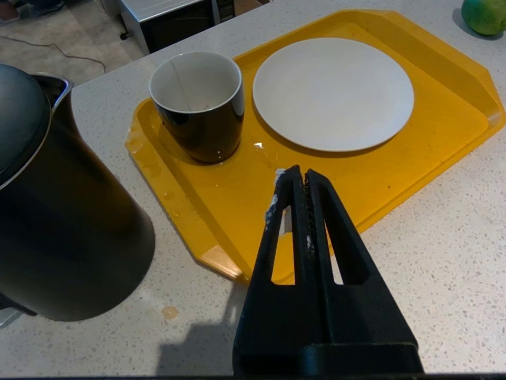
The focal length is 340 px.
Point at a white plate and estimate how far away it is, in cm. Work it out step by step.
Pixel: (332, 91)
Endpoints: (253, 94), (413, 94)
Span in the image = 413 - 253 = 160 px
True span ~ 20.5 cm
Distance from the camera = focal length * true span / span in the image = 340 * 20.5 / 160 = 43.6 cm
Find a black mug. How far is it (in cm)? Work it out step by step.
Pixel: (197, 79)
Endpoints: (192, 51), (202, 161)
Span in the image = sqrt((202 - 192)**2 + (161 - 51)**2) = 110 px
True span ~ 11.5 cm
Distance from the camera = focal length * true span / span in the image = 340 * 11.5 / 110 = 35.5 cm
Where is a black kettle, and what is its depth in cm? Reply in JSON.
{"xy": [45, 230], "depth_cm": 21.6}
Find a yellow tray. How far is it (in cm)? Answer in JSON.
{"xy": [213, 197], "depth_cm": 37.8}
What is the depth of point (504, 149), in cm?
41.2
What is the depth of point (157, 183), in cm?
35.5
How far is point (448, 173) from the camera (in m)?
0.394
